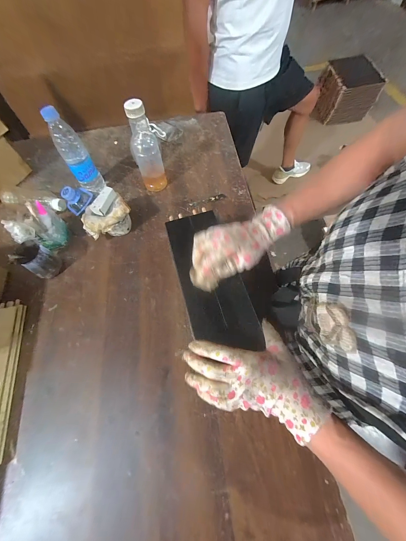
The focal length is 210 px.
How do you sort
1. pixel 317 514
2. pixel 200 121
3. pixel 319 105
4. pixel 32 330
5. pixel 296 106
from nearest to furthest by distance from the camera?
pixel 317 514 → pixel 32 330 → pixel 200 121 → pixel 296 106 → pixel 319 105

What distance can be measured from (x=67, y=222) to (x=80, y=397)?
17.07 inches

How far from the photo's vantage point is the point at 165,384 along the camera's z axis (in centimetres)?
38.7

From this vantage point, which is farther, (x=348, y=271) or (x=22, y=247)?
(x=22, y=247)

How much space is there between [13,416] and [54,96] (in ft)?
6.342

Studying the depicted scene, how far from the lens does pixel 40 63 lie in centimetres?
124.6

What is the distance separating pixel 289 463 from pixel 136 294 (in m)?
0.406

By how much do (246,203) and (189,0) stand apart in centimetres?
73.0

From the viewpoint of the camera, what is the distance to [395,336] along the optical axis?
17.1 centimetres

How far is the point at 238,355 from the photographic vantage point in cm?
27.3

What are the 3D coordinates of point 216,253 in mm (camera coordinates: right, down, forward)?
(17, -25, 313)

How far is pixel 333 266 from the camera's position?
23.1 centimetres

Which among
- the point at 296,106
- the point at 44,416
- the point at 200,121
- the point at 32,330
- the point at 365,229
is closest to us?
the point at 365,229

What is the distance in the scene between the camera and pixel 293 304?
350 mm

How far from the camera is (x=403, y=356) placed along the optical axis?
0.164 m

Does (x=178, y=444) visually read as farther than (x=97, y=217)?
No

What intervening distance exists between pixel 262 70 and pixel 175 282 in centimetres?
81.0

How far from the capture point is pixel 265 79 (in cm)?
77.0

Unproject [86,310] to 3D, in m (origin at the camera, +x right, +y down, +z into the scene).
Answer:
(-0.260, 0.091, 0.445)

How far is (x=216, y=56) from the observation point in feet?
2.375

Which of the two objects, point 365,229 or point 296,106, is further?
point 296,106

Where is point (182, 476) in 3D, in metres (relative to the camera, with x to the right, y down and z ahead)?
(-0.035, 0.331, 0.325)

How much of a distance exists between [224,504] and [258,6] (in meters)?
1.134
